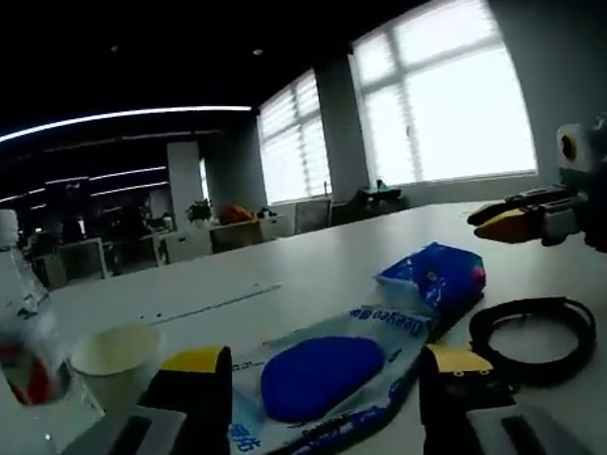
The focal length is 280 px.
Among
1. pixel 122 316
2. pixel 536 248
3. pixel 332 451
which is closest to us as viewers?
pixel 332 451

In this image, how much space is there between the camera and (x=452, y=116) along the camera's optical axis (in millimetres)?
2084

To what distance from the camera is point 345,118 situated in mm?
3117

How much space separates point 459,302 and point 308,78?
390.2cm

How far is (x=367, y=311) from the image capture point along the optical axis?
273 mm

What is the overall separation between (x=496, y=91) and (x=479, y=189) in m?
0.883

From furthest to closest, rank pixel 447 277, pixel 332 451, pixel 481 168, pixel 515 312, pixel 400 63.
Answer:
pixel 400 63
pixel 481 168
pixel 447 277
pixel 515 312
pixel 332 451

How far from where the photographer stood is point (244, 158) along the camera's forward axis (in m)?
5.071

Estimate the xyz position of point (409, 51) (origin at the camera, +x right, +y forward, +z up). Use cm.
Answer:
(103.3, 224.4, 178.7)

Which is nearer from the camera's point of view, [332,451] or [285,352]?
[332,451]

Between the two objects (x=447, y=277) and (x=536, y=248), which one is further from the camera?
(x=536, y=248)

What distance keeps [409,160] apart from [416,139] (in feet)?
0.750

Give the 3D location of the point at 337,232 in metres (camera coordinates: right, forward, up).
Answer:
(0.123, 1.000, -0.019)

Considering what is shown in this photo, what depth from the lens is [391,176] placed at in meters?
2.807

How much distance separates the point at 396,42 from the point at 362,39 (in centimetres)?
51.6

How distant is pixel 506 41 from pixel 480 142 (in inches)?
37.99

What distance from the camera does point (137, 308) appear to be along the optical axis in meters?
0.469

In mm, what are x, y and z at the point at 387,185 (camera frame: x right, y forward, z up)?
(903, 2878, 453)

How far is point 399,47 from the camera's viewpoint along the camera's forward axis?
232.2cm

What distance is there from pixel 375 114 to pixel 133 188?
4730 mm

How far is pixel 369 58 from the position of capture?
8.768 ft

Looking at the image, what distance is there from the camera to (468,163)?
2.083 m

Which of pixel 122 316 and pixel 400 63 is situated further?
pixel 400 63
